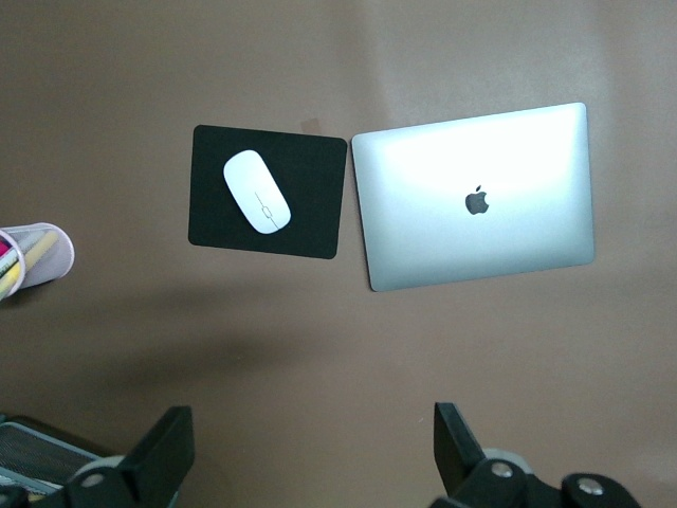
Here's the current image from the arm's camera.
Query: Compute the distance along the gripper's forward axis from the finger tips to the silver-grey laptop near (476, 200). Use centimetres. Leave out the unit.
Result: 38.5
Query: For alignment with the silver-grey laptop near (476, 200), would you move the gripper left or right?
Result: right
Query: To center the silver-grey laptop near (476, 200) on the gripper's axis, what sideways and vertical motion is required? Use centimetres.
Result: right: 18.7, up: 10.5
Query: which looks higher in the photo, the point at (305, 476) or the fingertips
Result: the fingertips
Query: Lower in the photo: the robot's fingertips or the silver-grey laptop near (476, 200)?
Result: the robot's fingertips
